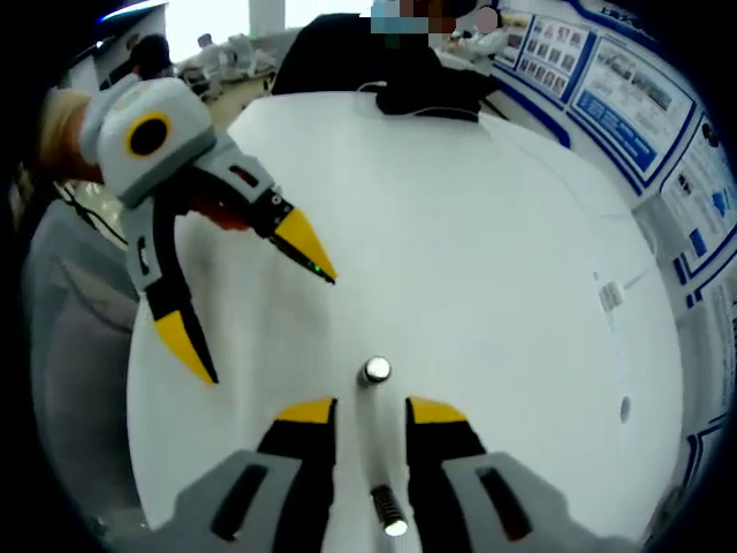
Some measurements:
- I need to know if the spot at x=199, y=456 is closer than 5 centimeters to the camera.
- No
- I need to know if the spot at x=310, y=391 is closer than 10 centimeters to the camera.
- No
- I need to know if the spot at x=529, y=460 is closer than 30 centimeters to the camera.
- Yes
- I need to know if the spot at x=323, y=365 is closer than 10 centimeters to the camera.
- No
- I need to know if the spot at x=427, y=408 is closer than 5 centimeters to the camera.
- No
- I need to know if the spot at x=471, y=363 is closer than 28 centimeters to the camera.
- Yes
